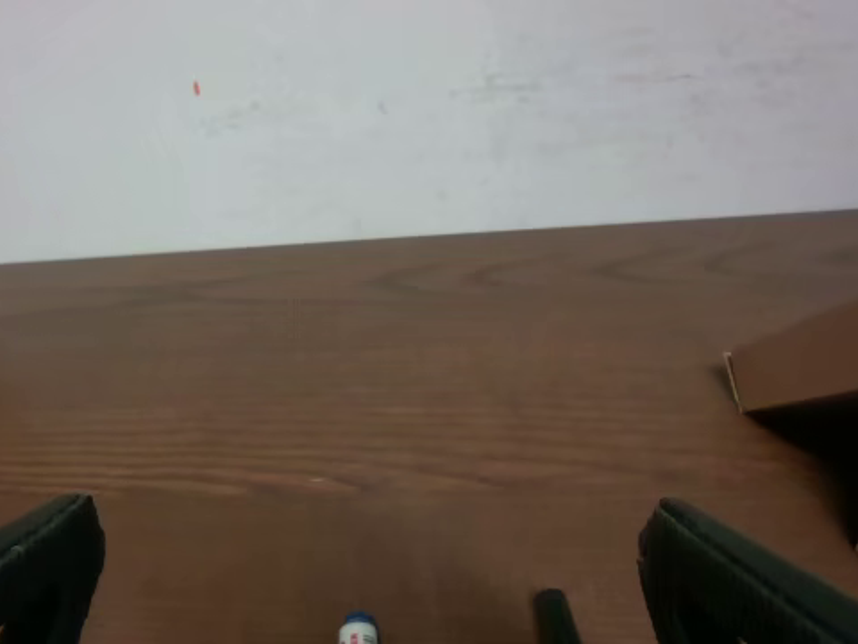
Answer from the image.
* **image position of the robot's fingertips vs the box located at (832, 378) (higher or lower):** lower
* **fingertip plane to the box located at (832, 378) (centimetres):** 15.7
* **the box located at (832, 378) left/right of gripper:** right
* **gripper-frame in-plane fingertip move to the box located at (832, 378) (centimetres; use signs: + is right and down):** 21.5, 6.7
